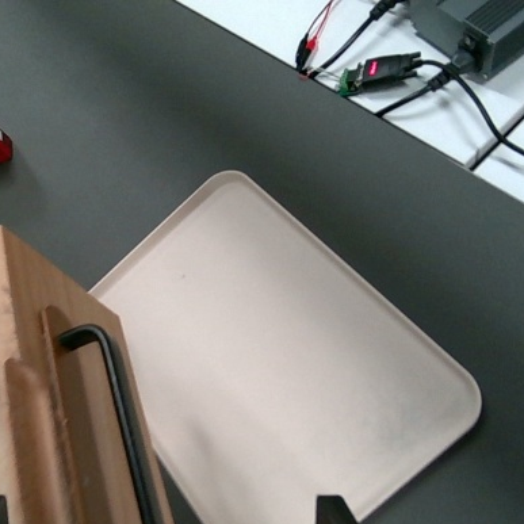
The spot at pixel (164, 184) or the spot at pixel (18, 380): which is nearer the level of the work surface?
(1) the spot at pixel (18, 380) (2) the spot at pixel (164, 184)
(2)
